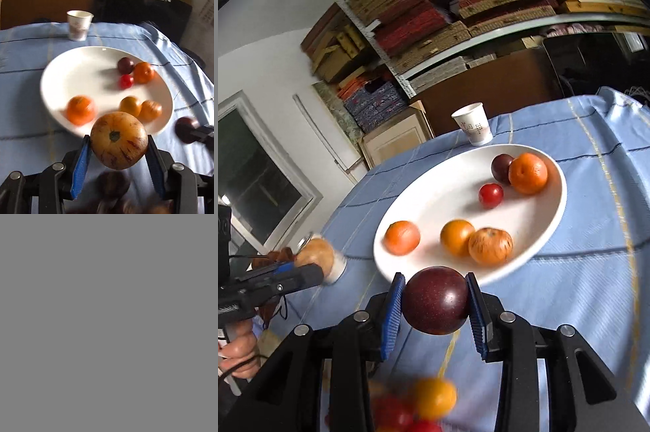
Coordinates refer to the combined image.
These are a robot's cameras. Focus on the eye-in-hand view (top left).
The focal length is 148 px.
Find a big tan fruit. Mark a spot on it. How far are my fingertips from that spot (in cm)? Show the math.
Where the fingertips would meet: pixel (117, 141), depth ≈ 13.1 cm
Big tan fruit: pixel (119, 140), depth ≈ 10.2 cm
Forward = object depth − fingertip depth = 10.2 − 13.1 = -2.9 cm
Right of the fingertips ≈ 0.1 cm
Down from the fingertips ≈ -0.8 cm
Distance = √(forward² + right² + down²) = √((-2.9)² + 0.1² + (-0.8)²) = 3.0 cm
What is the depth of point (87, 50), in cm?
33.3
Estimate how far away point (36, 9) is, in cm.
85.3
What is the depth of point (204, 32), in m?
1.265
